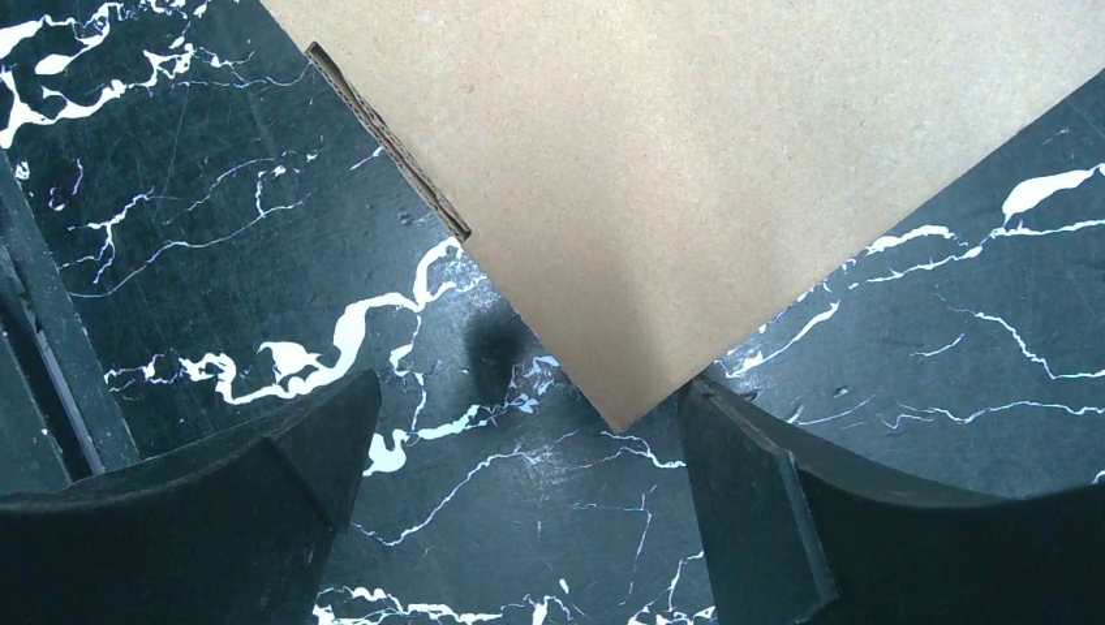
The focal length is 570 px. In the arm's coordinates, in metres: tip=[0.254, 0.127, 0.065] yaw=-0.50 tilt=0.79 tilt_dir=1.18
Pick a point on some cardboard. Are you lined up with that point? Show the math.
Cardboard: at (669, 149)
Going straight down, the gripper lands at: (546, 354)
Offset right in the image ~ 0.036 m
Offset up in the image ~ 0.057 m
Image right, in the arm's axes = (cos(yaw), sin(yaw)) = (cos(-0.50), sin(-0.50)) = (0.878, -0.479)
Image up, in the arm's axes = (-sin(yaw), cos(yaw)) = (0.479, 0.878)
Move = offset right * image right + offset up * image up = 0.036 * (0.878, -0.479) + 0.057 * (0.479, 0.878) = (0.059, 0.033) m
Goal = tip + move = (0.254, 0.127) + (0.059, 0.033) = (0.313, 0.160) m
Distance to move = sqrt(0.059**2 + 0.033**2) = 0.068 m
Lined up (within 0.02 m)? 0.068 >= 0.02, so no
